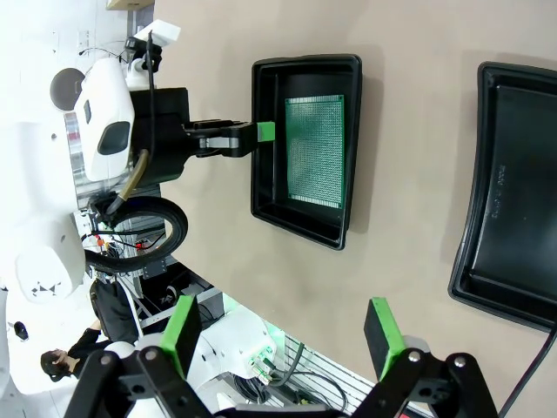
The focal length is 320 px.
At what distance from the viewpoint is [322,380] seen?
2.117 ft

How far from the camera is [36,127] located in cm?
17.7

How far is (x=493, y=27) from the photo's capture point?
17.0 centimetres

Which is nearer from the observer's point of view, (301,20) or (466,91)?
(466,91)

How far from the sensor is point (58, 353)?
182.4 centimetres

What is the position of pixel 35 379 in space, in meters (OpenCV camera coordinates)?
(-2.448, 1.636, 2.132)

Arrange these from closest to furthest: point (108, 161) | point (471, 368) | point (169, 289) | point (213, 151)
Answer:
point (471, 368), point (108, 161), point (213, 151), point (169, 289)

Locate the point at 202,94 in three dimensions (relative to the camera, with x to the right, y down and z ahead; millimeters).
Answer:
(-120, -196, 461)

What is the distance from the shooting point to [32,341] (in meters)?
2.155

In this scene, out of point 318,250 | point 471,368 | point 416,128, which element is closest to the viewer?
point 471,368

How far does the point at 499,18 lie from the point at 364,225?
0.241 m

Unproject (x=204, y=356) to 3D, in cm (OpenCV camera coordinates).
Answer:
(-16.2, 31.1, 63.6)

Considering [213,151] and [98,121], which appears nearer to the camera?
[98,121]

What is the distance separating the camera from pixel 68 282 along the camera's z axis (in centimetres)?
23.0

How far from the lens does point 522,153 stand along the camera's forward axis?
0.185 metres

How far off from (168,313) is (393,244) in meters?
1.843

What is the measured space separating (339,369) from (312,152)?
48.1 centimetres

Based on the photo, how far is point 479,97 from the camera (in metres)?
0.178

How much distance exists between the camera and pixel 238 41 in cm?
37.5

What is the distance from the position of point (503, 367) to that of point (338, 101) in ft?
1.054

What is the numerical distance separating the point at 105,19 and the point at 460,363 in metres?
3.526

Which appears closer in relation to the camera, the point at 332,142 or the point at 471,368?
the point at 471,368

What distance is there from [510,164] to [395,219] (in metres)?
0.125
